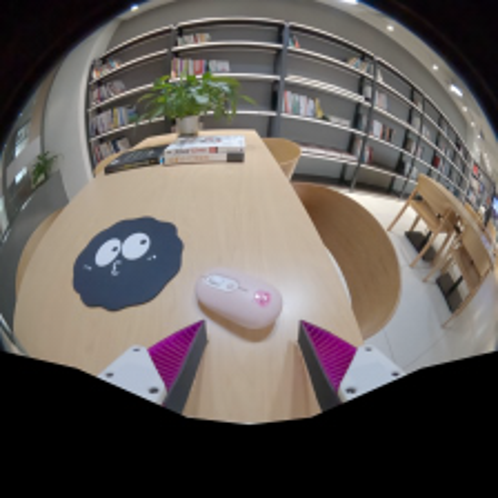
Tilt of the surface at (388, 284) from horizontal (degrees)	77
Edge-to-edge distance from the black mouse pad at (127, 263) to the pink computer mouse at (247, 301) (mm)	51
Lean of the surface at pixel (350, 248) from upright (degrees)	12
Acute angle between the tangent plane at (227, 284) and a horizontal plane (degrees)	11
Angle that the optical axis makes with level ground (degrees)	44
